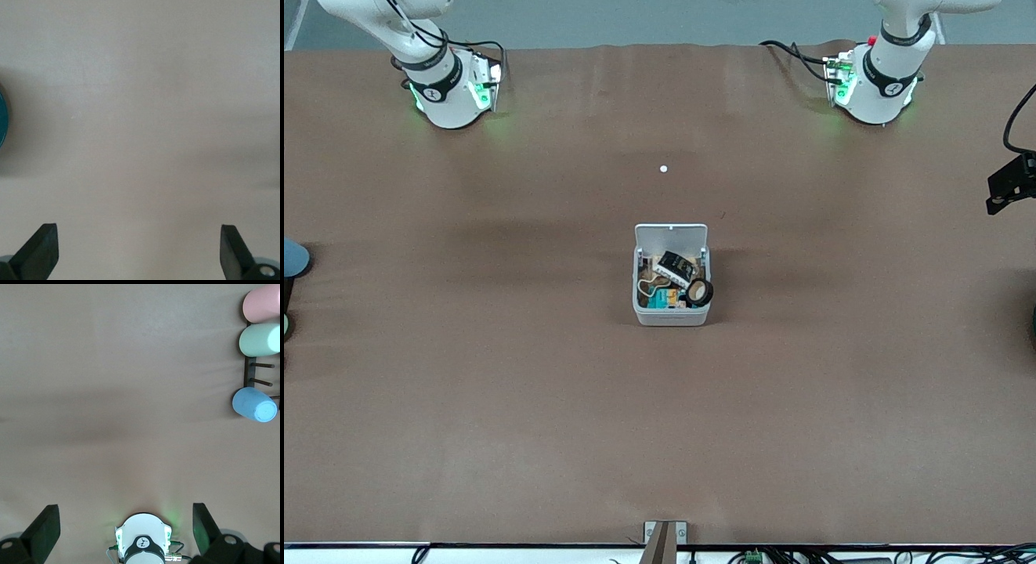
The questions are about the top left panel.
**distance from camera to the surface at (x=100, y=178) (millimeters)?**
629 mm

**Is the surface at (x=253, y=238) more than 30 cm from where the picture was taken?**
yes

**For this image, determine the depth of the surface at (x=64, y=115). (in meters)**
0.610 m

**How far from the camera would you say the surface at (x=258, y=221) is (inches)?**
24.6 in

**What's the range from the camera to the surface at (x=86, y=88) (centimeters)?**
59.7 cm

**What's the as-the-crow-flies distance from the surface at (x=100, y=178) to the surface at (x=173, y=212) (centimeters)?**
18.3 cm

